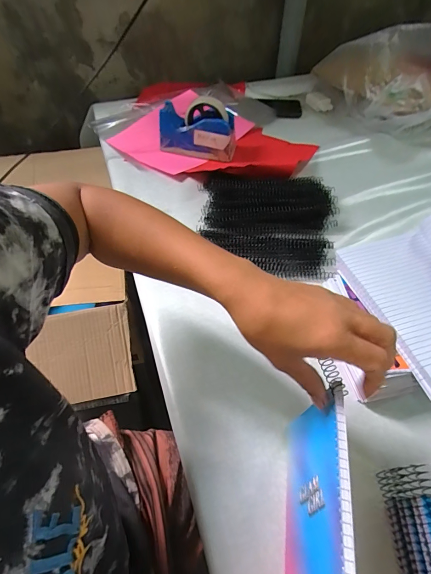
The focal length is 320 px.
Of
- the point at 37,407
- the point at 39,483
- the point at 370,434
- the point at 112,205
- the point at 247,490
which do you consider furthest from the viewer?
the point at 370,434

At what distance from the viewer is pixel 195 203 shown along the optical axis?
60.9 centimetres

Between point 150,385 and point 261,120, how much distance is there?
741mm

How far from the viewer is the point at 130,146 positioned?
2.385 ft

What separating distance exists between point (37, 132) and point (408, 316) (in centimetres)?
104.1

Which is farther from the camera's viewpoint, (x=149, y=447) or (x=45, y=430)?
(x=149, y=447)

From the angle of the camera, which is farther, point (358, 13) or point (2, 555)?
point (358, 13)

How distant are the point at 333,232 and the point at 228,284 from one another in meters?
0.387

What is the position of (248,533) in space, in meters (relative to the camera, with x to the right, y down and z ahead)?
(0.032, 0.242, 0.318)

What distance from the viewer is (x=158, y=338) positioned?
44.3cm

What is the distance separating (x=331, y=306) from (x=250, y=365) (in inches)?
7.98

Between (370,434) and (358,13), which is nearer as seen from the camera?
(370,434)

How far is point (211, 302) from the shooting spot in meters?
0.483

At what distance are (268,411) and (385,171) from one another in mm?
570

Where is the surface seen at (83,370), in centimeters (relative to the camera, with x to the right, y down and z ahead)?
(-24.7, 15.7, 60.6)

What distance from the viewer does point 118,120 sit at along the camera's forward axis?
790mm

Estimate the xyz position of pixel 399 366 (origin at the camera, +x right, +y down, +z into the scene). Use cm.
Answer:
(20.8, 9.0, 36.6)

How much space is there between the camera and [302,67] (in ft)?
3.377

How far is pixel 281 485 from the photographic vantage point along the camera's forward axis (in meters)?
0.342

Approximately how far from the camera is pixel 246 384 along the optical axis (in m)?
0.408

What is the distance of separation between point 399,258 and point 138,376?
2.320 ft

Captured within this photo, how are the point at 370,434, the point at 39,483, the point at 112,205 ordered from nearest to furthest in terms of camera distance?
the point at 39,483, the point at 112,205, the point at 370,434

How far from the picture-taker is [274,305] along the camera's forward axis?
0.788 feet
